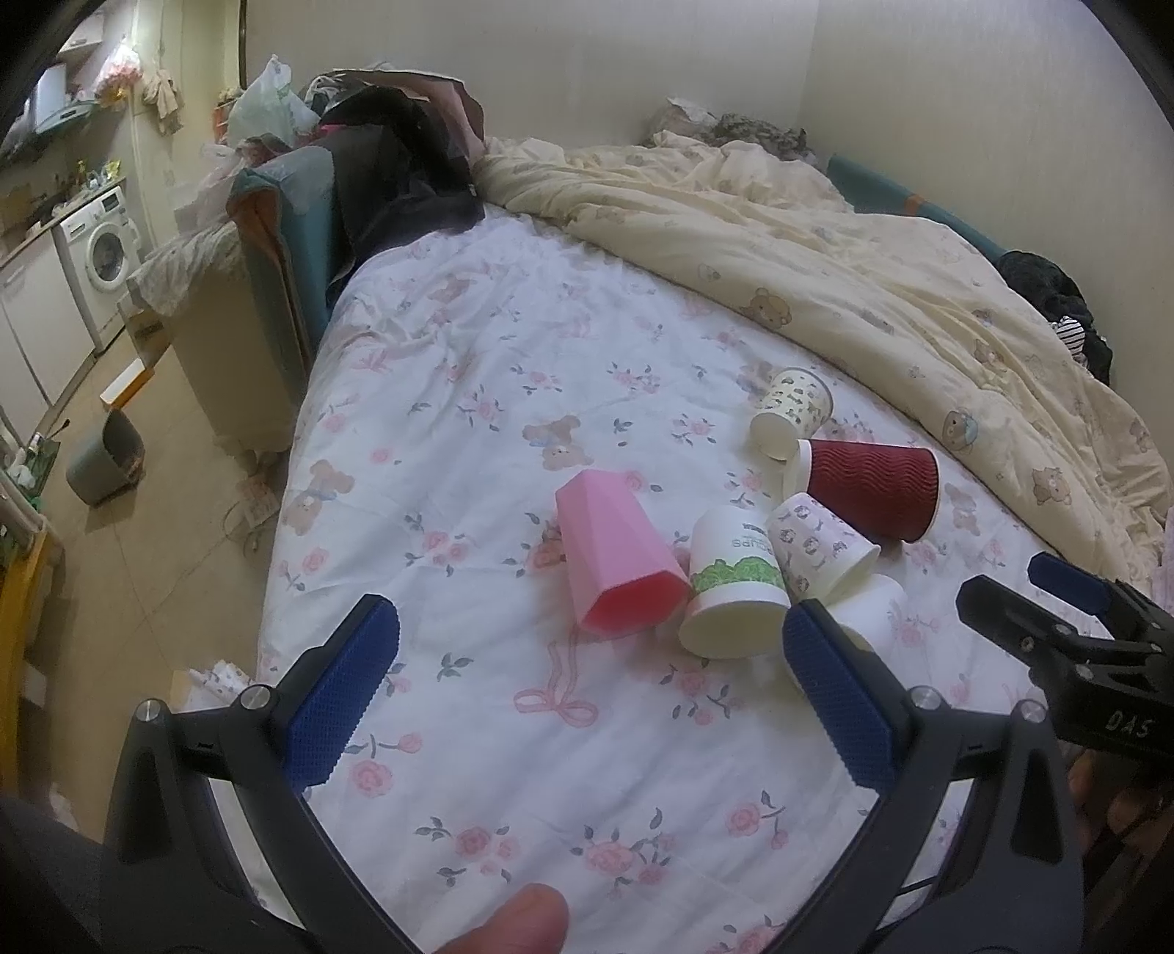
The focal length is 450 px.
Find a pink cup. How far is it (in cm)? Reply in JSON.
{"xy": [625, 574], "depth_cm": 23.7}
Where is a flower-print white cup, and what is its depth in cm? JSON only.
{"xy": [825, 558], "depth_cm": 25.9}
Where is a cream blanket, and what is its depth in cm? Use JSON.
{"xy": [894, 299], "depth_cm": 55.2}
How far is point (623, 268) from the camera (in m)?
0.624
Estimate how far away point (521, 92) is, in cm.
109.6
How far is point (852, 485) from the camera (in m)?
0.313
